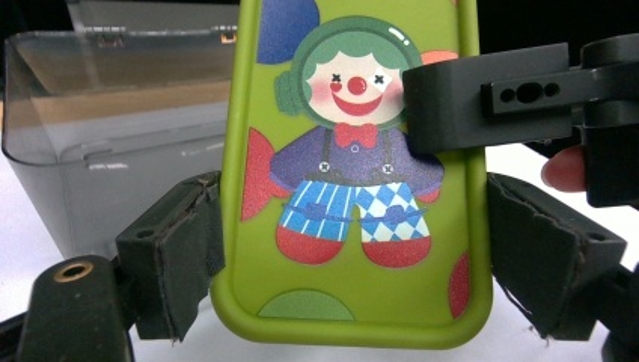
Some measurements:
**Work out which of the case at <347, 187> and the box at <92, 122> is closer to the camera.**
The case

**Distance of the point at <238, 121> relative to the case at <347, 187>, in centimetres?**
Approximately 3.5 cm

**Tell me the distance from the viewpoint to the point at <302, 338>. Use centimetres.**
Approximately 8.0 cm

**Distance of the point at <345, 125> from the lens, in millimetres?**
Approximately 91 mm

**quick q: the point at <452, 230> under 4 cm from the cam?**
No

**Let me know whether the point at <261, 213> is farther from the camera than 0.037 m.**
Yes

